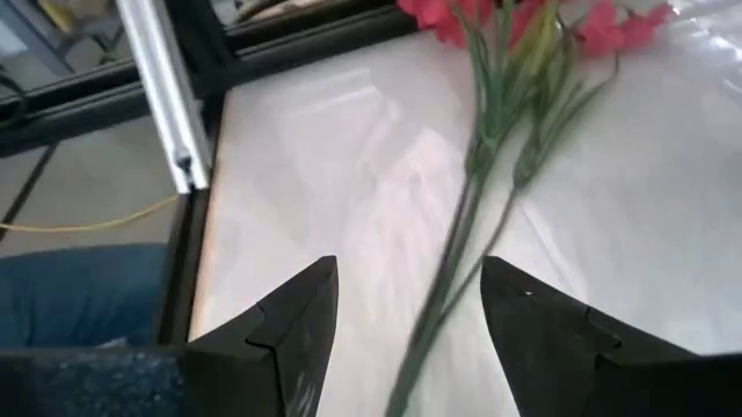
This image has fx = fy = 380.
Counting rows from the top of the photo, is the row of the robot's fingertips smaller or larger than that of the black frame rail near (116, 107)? larger
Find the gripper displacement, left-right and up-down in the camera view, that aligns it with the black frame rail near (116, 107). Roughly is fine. 23 centimetres to the left, 3 centimetres up
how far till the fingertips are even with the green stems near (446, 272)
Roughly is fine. approximately 4 centimetres
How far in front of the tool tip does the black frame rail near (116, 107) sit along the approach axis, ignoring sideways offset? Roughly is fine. approximately 22 centimetres
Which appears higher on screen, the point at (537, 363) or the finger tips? the finger tips
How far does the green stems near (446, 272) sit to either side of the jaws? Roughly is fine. 2 centimetres to the right
